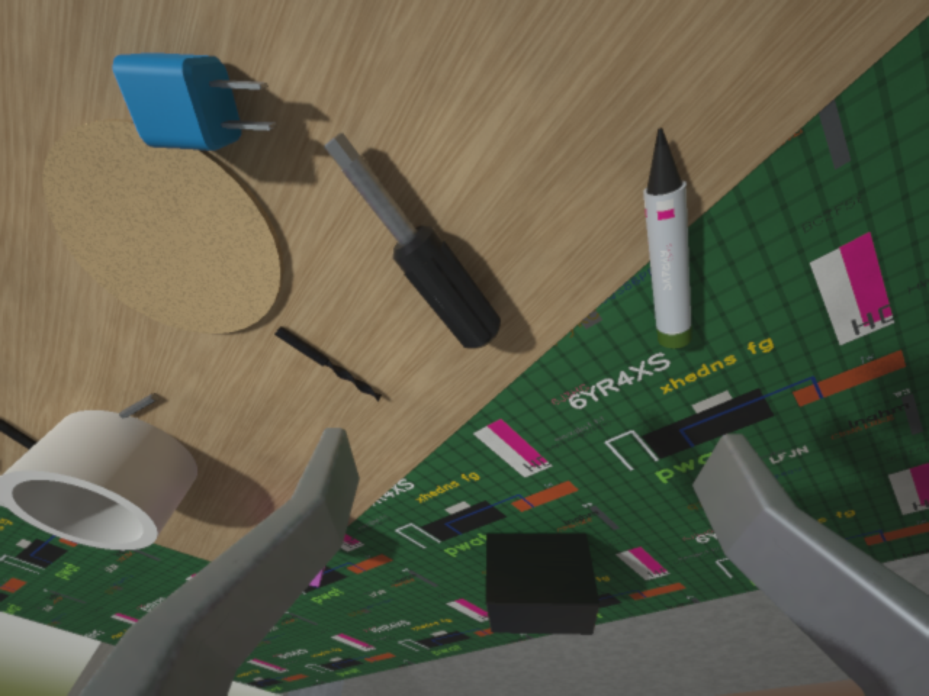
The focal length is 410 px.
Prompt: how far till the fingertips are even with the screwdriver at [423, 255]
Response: Approx. 9 cm.

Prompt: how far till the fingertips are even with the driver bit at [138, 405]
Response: Approx. 11 cm.

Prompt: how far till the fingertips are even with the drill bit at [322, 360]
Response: Approx. 11 cm.

